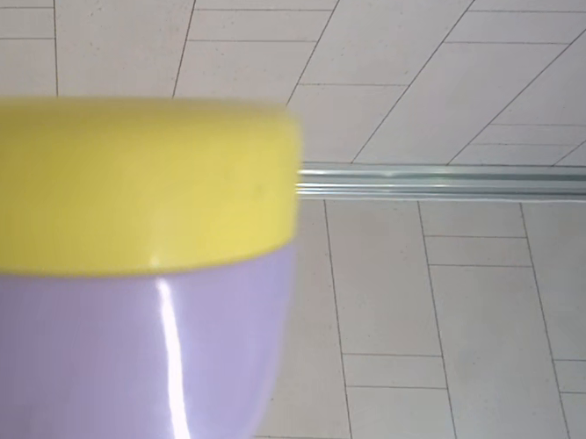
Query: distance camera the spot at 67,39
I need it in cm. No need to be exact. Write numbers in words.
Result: Fifty-seven centimetres
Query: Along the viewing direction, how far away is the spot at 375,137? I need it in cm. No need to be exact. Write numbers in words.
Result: Eighty-two centimetres
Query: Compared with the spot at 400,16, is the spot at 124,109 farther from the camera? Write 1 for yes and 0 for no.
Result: 0
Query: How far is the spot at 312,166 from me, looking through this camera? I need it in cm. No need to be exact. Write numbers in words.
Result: Eighty-five centimetres
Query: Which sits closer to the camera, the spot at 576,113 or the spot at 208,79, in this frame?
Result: The spot at 208,79
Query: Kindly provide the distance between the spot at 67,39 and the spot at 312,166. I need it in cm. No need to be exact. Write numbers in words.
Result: Thirty-eight centimetres
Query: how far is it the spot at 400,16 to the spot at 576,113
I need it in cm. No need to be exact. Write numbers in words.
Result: Twenty-nine centimetres
